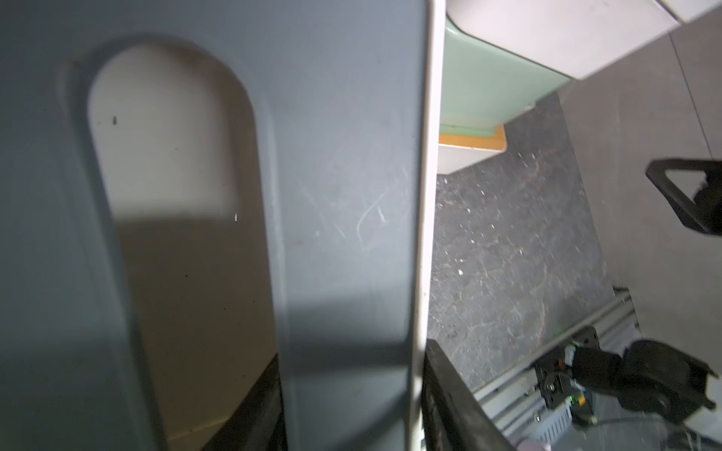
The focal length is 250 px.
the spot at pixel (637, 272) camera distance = 23.3 in
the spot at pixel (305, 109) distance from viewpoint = 2.4 in
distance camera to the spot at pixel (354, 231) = 2.7 in
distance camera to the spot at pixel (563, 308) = 19.0 in
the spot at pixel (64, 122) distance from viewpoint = 2.1 in
